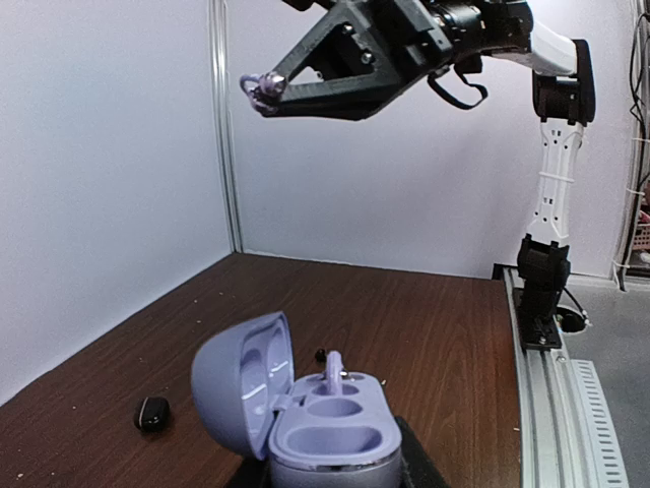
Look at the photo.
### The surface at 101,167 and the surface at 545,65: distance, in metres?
~0.756 meters

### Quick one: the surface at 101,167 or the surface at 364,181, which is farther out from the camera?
The surface at 364,181

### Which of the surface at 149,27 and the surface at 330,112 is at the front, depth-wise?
The surface at 330,112

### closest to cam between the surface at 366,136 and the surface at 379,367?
The surface at 379,367

